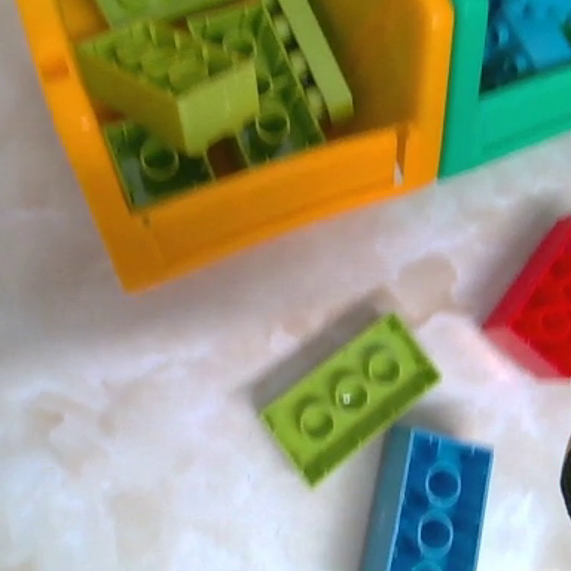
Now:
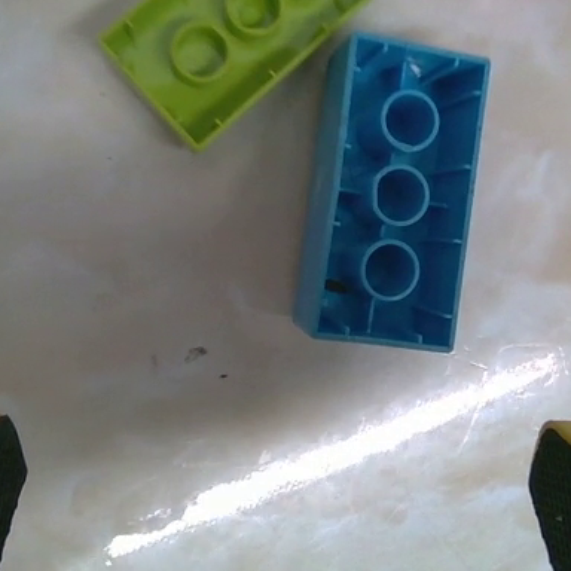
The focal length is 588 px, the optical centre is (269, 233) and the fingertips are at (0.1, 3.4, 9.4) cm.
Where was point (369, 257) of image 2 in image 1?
out of view
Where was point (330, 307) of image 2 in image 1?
out of view
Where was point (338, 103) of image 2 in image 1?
[400, 471]
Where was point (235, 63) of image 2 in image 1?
[337, 428]
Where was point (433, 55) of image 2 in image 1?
[458, 446]
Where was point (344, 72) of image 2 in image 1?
[405, 452]
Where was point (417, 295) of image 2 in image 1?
out of view
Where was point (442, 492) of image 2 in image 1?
out of view
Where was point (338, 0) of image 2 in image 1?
[402, 392]
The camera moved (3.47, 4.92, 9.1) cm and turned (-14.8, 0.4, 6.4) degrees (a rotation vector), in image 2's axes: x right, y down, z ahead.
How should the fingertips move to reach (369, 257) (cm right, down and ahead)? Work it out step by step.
Same point in image 1: out of view, so can't triangulate
Depth: about 13.1 cm
Right of the camera = (x - centre x) * depth / focal length = (369 - 269) * 13.1 / 588 = 2.2 cm
Down from the camera = (y - centre y) * depth / focal length = (257 - 233) * 13.1 / 588 = 0.5 cm
Offset = (right, down, depth) - fingertips = (2.2, 0.5, 13.1) - (0.1, 3.4, 9.4) = (2.1, -2.9, 3.7) cm
Would the fingertips close on that exact spot? no
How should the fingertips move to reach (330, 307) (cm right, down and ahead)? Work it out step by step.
Same point in image 1: out of view, so can't triangulate
Depth: about 13.3 cm
Right of the camera = (x - centre x) * depth / focal length = (330 - 269) * 13.3 / 588 = 1.4 cm
Down from the camera = (y - centre y) * depth / focal length = (307 - 233) * 13.3 / 588 = 1.7 cm
Offset = (right, down, depth) - fingertips = (1.4, 1.7, 13.3) - (0.1, 3.4, 9.4) = (1.3, -1.7, 3.9) cm
Would the fingertips close on that exact spot? no
